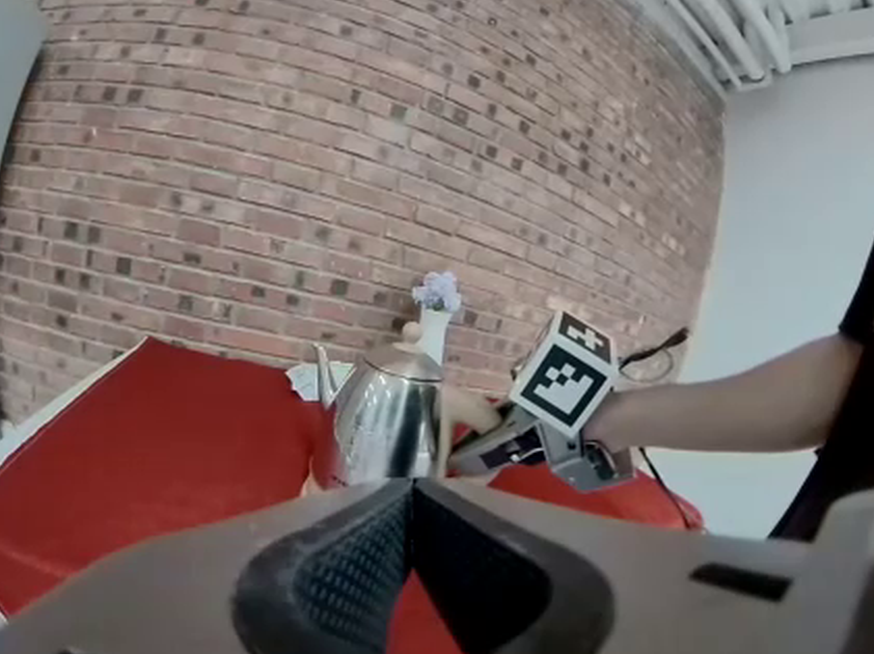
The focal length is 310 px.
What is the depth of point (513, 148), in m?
0.83
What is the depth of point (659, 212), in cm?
105.4
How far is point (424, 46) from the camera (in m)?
0.69
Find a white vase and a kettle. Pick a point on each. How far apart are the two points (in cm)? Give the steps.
White vase: pixel (432, 320), depth ≈ 75.4 cm
Kettle: pixel (383, 432), depth ≈ 30.1 cm
Gap across the image ≈ 14.3 cm
Depth gap = 75.4 - 30.1 = 45.3 cm
Straight-line distance = √(gap across the image² + depth gap²) = √(14.3² + 45.3²) = 47.5 cm
